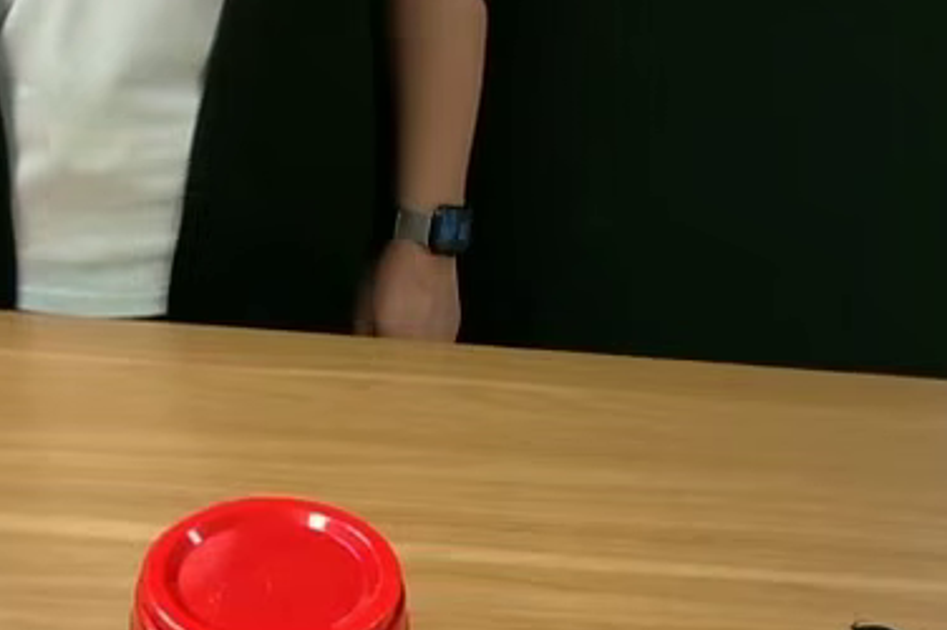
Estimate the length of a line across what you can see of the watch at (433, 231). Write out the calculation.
Physical size ≈ 5.5 cm
Edge pixels: (396, 231), (472, 231)
Size in pixels = 472 - 396 = 76 px
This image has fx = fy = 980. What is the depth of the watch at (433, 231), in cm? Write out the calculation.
Depth = focal length · physical size / size in pixels = 980 · 5.5 / 76 = 70.9 cm
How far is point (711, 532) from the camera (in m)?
0.460
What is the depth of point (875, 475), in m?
0.519
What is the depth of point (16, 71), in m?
0.626
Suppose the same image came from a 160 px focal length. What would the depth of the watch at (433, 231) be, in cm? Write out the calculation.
Depth = focal length · physical size / size in pixels = 160 · 5.5 / 76 = 11.6 cm
